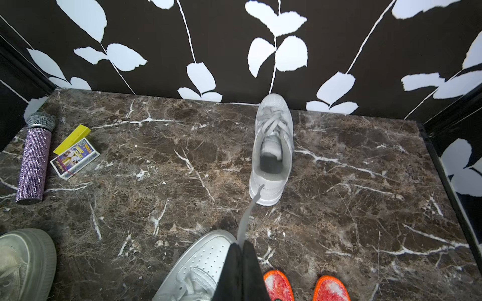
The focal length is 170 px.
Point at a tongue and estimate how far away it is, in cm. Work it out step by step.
Location: (272, 143)
Endpoints: (260, 147), (281, 147)
Span in the image = 281 - 260 = 21 px
Physical span ≈ 4.4 cm
Depth = focal length * physical span / span in the image = 170 * 4.4 / 21 = 35.6 cm
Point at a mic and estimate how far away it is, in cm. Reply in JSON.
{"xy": [41, 121], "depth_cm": 44.0}
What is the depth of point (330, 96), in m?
0.461
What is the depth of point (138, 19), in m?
0.371
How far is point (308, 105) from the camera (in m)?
0.498
